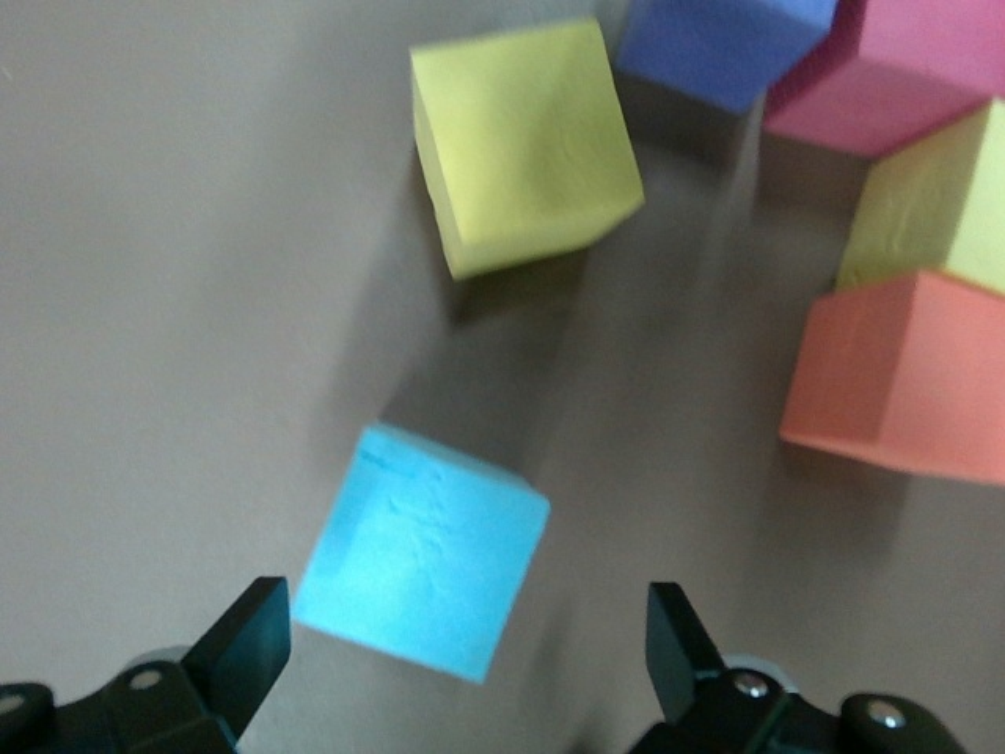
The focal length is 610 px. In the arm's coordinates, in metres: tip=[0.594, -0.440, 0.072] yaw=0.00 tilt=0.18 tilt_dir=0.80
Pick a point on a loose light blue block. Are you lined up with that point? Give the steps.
Loose light blue block: pixel (423, 553)
Where the gripper would land: (465, 592)
Offset right in the picture ≈ -0.013 m
Offset up in the picture ≈ 0.012 m
Picture right, in the arm's axes = (cos(yaw), sin(yaw)) = (cos(0.00), sin(0.00)) = (1.000, 0.000)
Picture up, in the arm's axes = (-sin(yaw), cos(yaw)) = (0.000, 1.000)
Move = offset right × picture right + offset up × picture up = -0.013 × (1.000, 0.000) + 0.012 × (0.000, 1.000) = (-0.013, 0.012) m
Goal = tip + move = (0.594, -0.440) + (-0.013, 0.012) = (0.581, -0.428) m
Distance to move = √((-0.013)² + 0.012²) = 0.018 m
Lined up (within 0.02 m)? 0.018 < 0.02, so yes
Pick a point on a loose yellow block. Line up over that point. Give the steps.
Loose yellow block: pixel (523, 143)
Where the gripper would land: (465, 592)
Offset right in the picture ≈ 0.019 m
Offset up in the picture ≈ 0.136 m
Picture right, in the arm's axes = (cos(yaw), sin(yaw)) = (cos(0.00), sin(0.00)) = (1.000, 0.000)
Picture up, in the arm's axes = (-sin(yaw), cos(yaw)) = (0.000, 1.000)
Move = offset right × picture right + offset up × picture up = 0.019 × (1.000, 0.000) + 0.136 × (0.000, 1.000) = (0.019, 0.136) m
Goal = tip + move = (0.594, -0.440) + (0.019, 0.136) = (0.613, -0.304) m
Distance to move = √(0.019² + 0.136²) = 0.137 m
Lined up before moving (within 0.02 m)? 0.137 ≥ 0.02, so no
